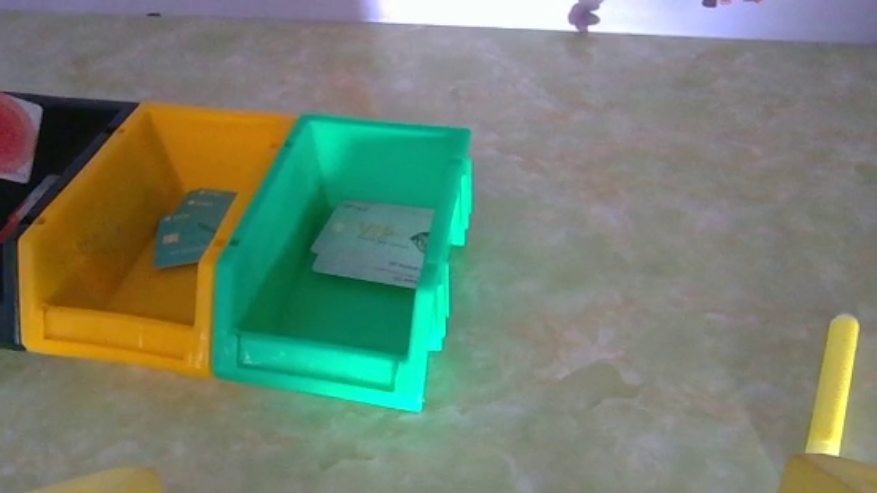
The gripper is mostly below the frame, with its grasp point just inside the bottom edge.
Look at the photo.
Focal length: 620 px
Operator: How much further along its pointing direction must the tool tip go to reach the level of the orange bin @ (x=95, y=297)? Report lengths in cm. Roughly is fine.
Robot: 28 centimeters
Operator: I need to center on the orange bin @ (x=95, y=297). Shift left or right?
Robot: Left
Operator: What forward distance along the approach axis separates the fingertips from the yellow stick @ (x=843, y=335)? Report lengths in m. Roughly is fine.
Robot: 0.25 meters
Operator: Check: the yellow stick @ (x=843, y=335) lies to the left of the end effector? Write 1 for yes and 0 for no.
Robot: 0
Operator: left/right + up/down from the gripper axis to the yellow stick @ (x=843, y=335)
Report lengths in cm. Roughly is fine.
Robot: 23 centimeters to the right / 13 centimeters down
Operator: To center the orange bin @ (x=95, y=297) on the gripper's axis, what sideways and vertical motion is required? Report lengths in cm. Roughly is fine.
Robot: 24 centimeters to the left / 12 centimeters down
